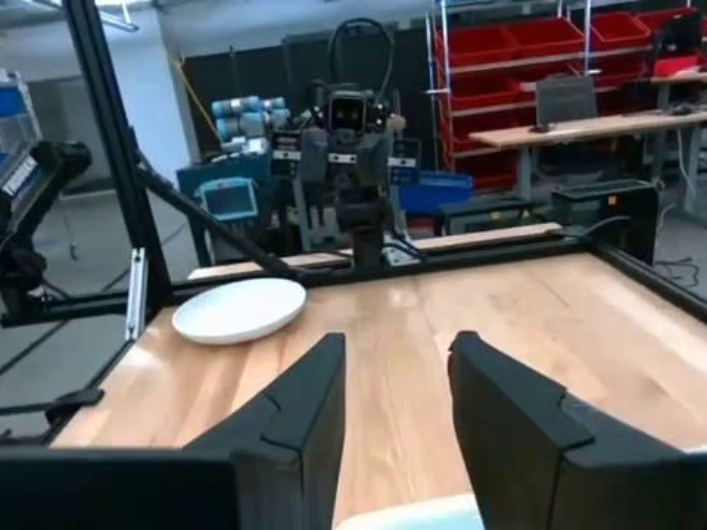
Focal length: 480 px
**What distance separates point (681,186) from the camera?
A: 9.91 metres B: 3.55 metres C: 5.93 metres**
B

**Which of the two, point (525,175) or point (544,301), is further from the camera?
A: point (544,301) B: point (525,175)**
B

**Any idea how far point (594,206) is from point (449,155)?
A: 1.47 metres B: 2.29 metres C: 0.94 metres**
A

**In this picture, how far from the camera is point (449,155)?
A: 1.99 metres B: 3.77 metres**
B

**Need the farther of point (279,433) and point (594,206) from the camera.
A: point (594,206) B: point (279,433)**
A

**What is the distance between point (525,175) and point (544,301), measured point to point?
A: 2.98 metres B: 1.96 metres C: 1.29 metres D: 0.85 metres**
A

